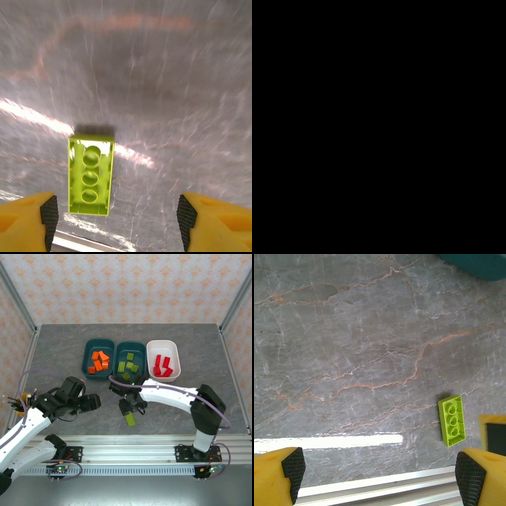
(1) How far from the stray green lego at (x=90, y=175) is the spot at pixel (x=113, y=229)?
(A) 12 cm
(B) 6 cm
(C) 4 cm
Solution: (B) 6 cm
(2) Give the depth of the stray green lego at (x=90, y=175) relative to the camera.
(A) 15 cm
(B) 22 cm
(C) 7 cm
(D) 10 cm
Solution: (A) 15 cm
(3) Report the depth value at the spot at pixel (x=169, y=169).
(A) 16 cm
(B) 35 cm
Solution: (A) 16 cm
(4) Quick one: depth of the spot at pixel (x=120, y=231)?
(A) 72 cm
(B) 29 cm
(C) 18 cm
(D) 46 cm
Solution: (C) 18 cm
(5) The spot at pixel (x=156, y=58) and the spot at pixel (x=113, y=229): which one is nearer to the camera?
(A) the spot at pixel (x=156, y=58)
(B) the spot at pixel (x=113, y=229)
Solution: (A) the spot at pixel (x=156, y=58)
